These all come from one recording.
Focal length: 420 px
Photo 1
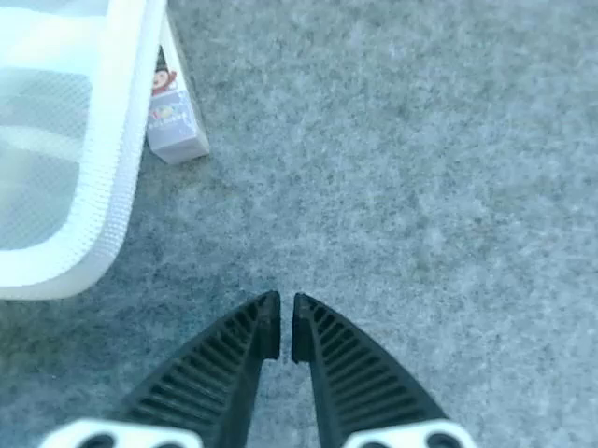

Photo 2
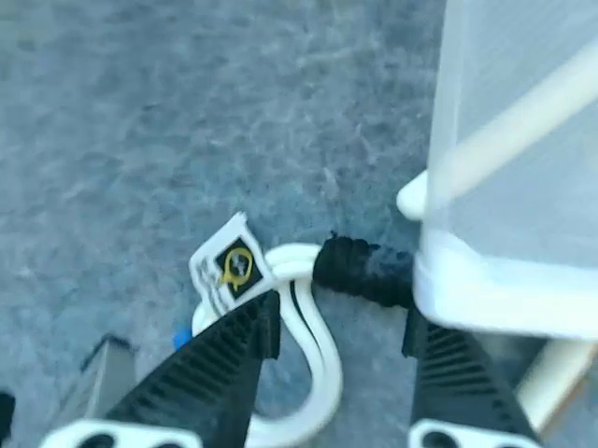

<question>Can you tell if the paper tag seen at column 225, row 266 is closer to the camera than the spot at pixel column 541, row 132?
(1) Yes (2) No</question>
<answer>(2) No</answer>
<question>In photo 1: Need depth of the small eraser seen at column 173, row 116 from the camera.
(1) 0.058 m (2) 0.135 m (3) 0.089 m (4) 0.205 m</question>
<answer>(2) 0.135 m</answer>
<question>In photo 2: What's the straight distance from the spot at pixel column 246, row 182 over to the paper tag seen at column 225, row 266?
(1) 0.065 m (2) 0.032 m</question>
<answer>(2) 0.032 m</answer>
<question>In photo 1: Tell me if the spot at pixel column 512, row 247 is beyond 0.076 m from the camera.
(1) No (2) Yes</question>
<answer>(2) Yes</answer>
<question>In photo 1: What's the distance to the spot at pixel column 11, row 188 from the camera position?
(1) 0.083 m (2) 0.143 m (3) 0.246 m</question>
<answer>(2) 0.143 m</answer>
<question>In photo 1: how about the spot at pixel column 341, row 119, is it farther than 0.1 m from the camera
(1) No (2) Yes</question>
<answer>(2) Yes</answer>
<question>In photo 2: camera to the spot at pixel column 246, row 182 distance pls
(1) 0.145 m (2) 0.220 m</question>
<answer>(1) 0.145 m</answer>
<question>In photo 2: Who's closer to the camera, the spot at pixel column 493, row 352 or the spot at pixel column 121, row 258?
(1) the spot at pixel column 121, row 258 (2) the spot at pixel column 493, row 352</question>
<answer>(2) the spot at pixel column 493, row 352</answer>
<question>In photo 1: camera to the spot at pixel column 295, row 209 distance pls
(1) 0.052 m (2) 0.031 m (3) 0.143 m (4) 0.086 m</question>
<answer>(3) 0.143 m</answer>
